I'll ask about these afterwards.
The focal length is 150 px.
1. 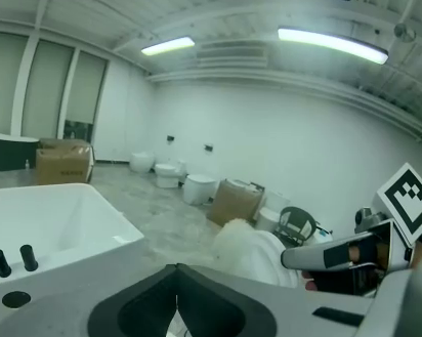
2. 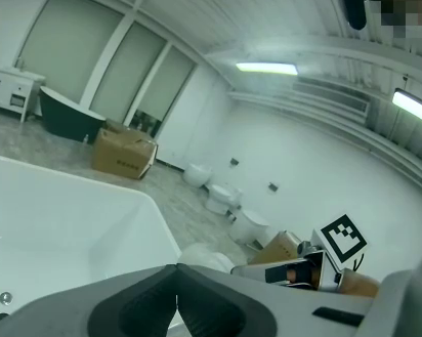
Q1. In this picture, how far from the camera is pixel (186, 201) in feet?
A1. Estimated at 8.9 ft.

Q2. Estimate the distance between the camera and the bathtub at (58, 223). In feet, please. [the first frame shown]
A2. Looks like 2.3 ft.

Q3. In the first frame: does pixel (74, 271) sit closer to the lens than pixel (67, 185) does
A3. yes

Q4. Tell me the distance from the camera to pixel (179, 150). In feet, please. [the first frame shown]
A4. I'd say 12.4 ft.

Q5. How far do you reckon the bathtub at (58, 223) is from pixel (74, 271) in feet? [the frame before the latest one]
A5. Roughly 2.2 ft in a straight line.

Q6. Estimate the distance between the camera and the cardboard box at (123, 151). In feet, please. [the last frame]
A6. That's 6.1 ft.

